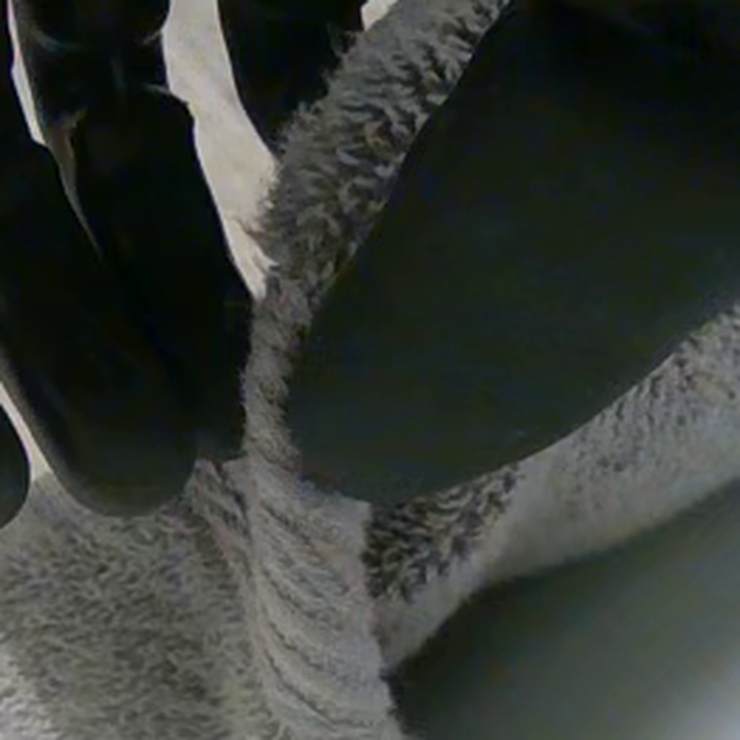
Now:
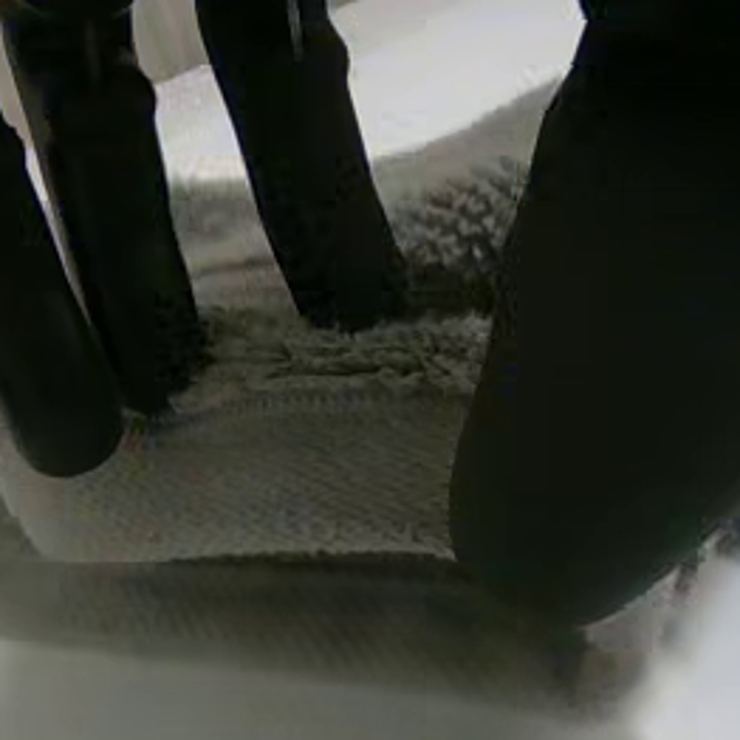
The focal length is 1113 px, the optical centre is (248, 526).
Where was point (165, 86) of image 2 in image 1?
hidden
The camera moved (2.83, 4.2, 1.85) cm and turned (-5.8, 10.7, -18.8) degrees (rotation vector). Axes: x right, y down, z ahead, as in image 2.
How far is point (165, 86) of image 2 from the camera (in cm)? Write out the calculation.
In image 1: hidden, so can't triangulate
Estimated depth ≈ 66.1 cm
